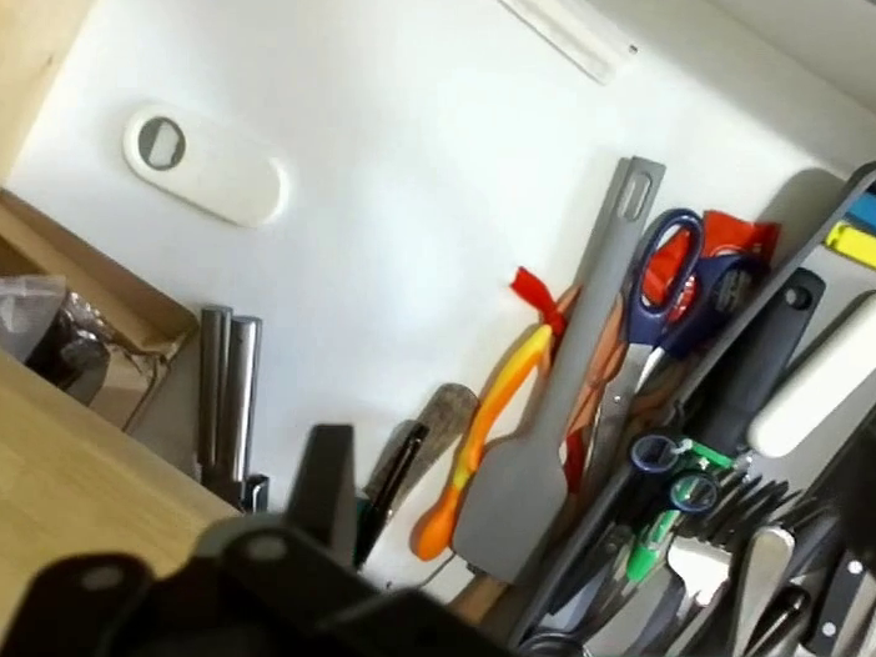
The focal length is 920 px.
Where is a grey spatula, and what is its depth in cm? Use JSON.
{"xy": [513, 498], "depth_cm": 54.6}
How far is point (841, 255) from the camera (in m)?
0.494
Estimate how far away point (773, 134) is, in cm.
50.0
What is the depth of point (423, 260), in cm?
54.0
